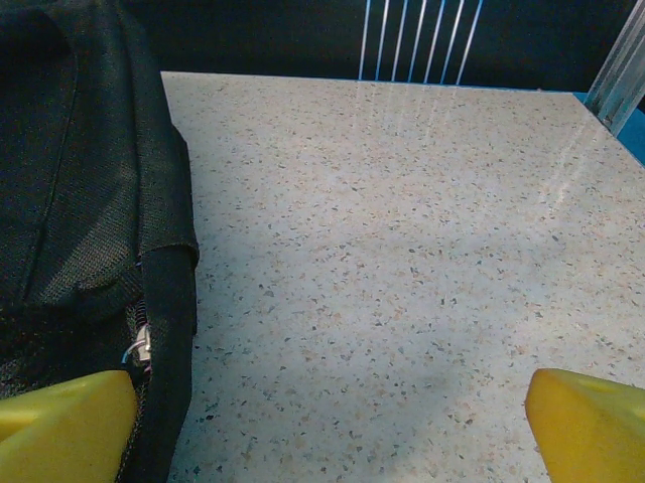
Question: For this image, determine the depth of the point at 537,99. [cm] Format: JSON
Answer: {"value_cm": 40.4}

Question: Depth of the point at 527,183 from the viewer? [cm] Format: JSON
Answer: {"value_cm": 29.8}

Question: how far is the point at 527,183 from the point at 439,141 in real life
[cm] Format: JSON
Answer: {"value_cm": 7.9}

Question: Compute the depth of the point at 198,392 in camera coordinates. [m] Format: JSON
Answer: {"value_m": 0.174}

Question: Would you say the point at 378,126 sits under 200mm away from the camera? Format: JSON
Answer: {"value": false}

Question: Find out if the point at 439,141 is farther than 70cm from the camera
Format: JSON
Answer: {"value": false}

